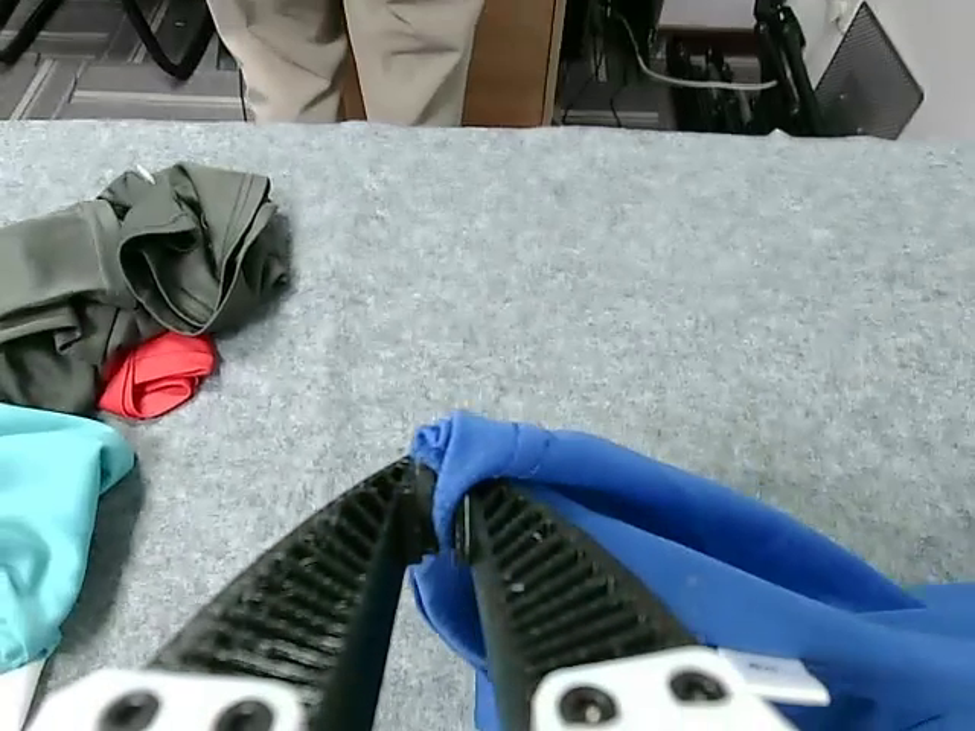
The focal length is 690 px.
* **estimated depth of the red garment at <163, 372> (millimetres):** 449
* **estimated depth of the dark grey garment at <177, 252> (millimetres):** 450
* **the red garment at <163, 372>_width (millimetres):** 46
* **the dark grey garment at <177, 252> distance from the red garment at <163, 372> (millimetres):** 78
